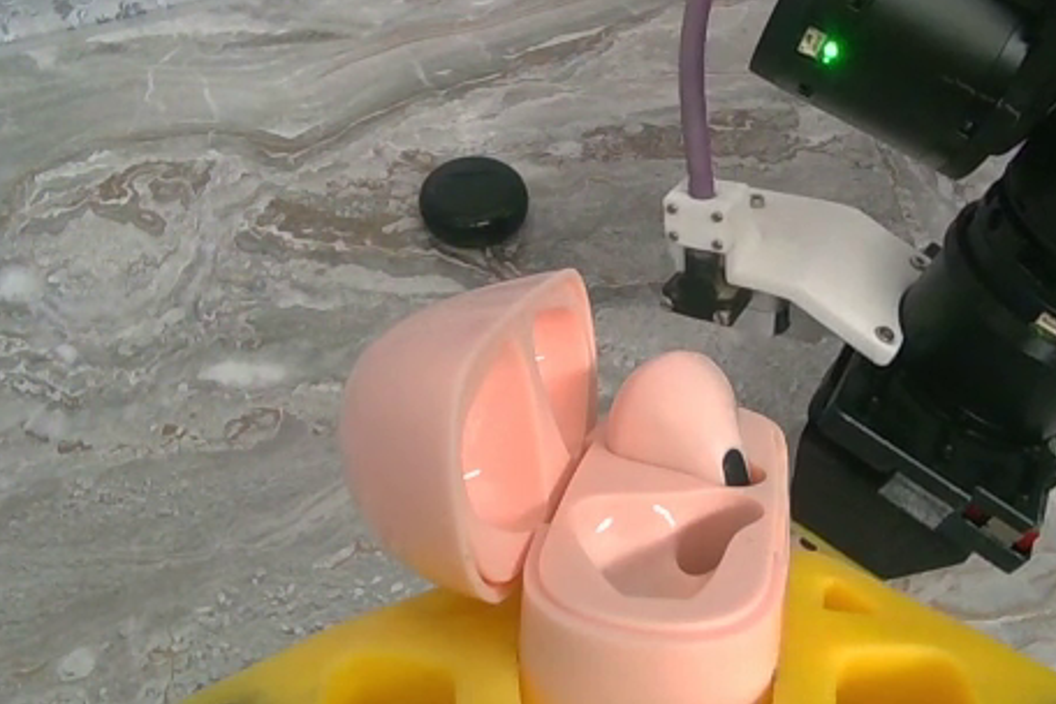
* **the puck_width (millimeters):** 48
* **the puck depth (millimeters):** 405
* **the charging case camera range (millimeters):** 61
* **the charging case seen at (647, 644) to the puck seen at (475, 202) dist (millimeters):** 355
